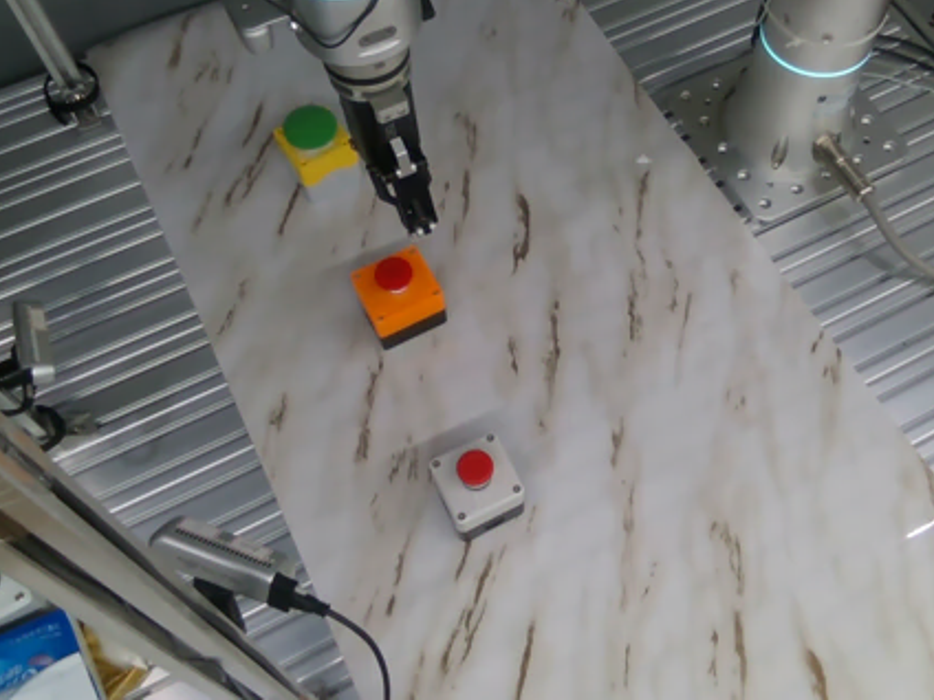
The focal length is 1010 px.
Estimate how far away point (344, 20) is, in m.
0.714
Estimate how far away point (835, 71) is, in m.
1.088
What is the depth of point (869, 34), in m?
1.058
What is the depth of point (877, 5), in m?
1.019
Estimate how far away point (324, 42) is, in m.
0.737
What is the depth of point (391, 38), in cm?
74.6
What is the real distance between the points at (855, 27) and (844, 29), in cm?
1.2
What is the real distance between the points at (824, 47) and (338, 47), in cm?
54.5
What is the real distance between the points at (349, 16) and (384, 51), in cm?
4.7
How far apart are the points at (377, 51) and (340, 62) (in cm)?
3.0
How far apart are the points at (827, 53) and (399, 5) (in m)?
0.519
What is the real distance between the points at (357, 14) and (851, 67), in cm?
59.7
